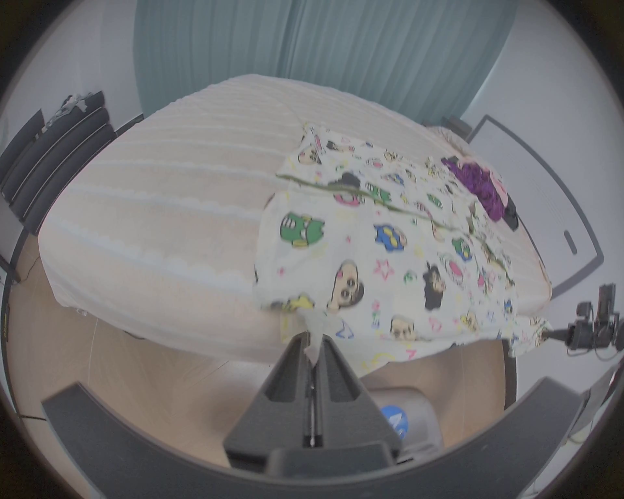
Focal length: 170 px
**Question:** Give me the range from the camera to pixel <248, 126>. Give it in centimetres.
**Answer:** 30

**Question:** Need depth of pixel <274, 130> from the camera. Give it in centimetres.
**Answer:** 31

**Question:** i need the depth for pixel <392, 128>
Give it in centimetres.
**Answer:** 60

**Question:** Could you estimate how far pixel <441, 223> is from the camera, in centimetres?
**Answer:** 27

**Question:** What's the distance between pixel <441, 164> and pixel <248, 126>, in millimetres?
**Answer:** 693

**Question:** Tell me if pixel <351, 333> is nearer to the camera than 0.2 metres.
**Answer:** Yes.

